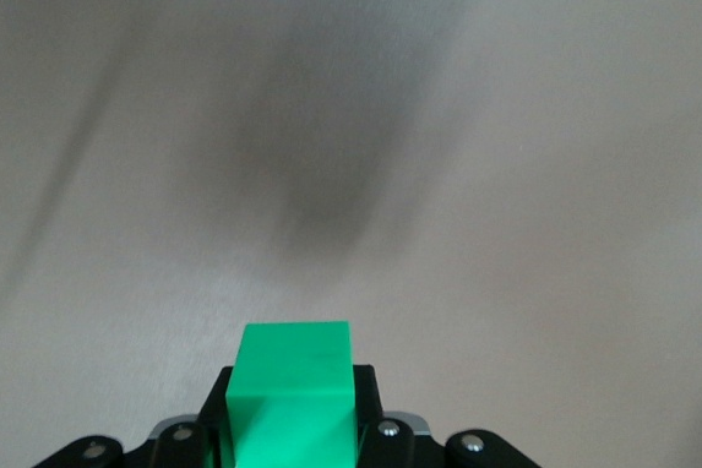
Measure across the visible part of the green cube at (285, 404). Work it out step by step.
Real size ~ 3.3 cm
Endpoints: (228, 406), (354, 403)
Size in the image = sqrt((354 - 228)**2 + (406 - 403)**2) = 126 px
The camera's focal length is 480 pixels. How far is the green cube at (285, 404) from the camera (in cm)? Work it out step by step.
Depth = focal length * real size / size in the image = 480 * 3.3 / 126 = 12.6 cm
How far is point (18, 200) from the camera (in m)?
0.236
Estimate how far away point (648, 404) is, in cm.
28.5
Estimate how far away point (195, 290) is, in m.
0.250
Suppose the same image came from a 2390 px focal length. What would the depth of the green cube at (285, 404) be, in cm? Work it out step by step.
Depth = focal length * real size / size in the image = 2390 * 3.3 / 126 = 62.6 cm
